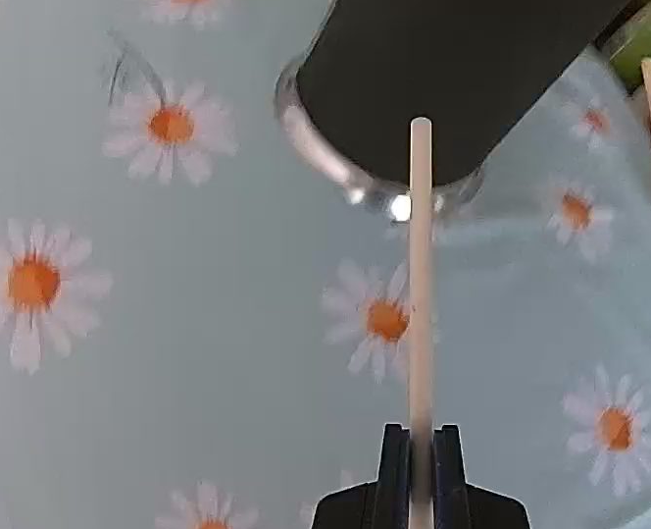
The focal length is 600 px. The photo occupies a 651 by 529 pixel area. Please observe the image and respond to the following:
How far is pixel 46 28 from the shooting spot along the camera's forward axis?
10.85 inches

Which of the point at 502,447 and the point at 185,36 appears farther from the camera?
the point at 185,36

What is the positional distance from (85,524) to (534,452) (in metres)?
0.191

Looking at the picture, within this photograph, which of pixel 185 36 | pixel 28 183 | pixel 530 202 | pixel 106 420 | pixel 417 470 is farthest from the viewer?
pixel 530 202

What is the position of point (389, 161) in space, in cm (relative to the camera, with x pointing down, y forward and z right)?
(-4.7, 27.3, 2.9)

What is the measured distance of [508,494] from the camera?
239mm

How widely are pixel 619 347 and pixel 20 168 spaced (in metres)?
0.311

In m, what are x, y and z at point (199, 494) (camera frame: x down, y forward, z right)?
(0.080, 0.202, -0.047)

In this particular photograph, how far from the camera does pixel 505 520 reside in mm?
87

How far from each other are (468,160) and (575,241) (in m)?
0.095

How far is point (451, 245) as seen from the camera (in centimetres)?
29.4

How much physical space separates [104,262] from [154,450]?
3.01 inches

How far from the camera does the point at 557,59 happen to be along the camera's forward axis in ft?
0.729

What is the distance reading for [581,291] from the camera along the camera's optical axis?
1.019ft

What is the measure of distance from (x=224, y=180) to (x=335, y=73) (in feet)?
0.223

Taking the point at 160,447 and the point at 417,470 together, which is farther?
the point at 160,447

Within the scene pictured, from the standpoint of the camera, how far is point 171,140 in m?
0.269

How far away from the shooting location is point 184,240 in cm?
24.9

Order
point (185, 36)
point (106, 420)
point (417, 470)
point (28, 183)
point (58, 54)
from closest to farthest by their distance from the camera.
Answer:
point (417, 470) → point (106, 420) → point (28, 183) → point (58, 54) → point (185, 36)

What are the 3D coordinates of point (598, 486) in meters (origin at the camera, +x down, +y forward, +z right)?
(0.106, 0.254, 0.128)

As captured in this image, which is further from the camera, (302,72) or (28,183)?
(302,72)

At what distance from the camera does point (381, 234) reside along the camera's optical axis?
11.16 inches

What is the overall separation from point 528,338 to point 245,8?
24.0cm
